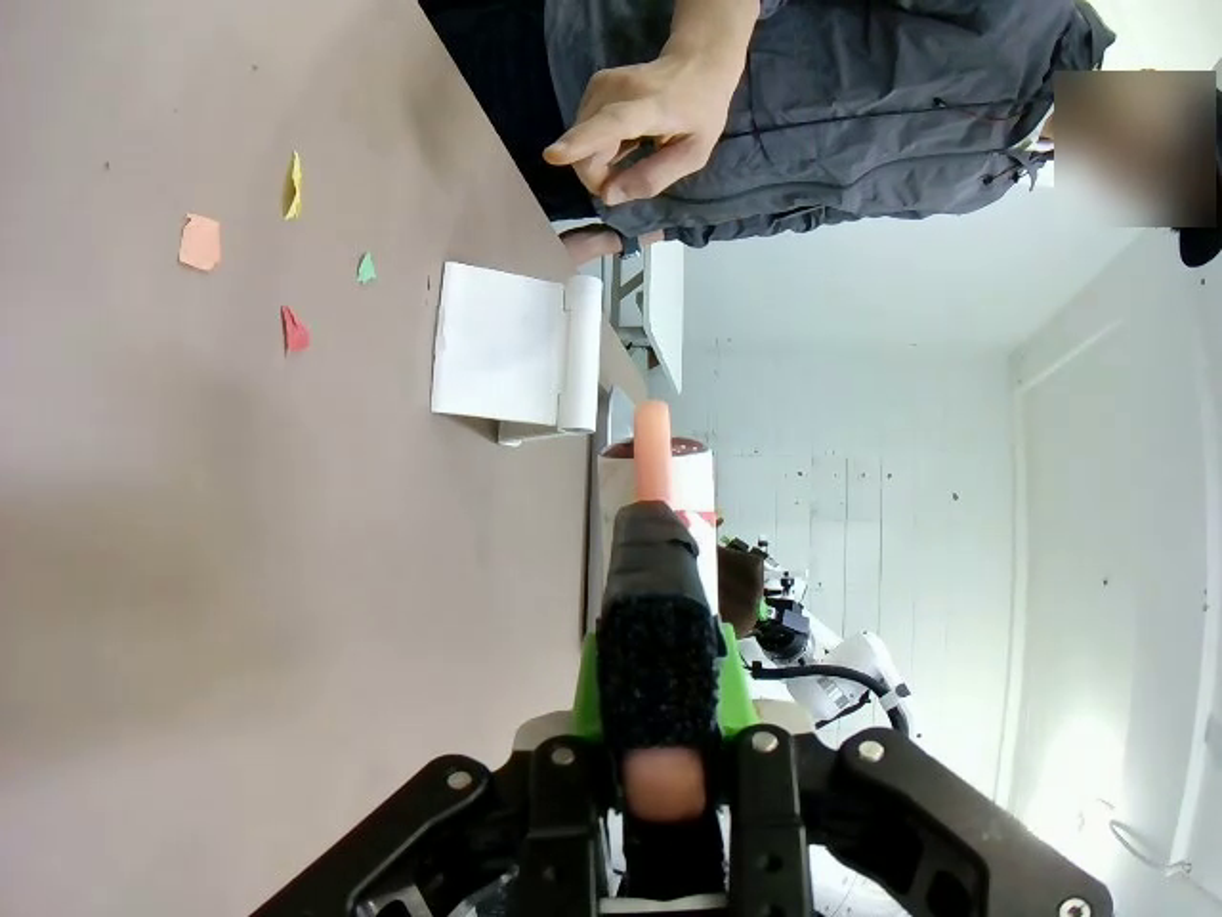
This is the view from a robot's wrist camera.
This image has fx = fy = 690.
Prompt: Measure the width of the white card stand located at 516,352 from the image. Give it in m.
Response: around 0.109 meters

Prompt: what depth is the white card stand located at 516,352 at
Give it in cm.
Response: around 45.1 centimeters

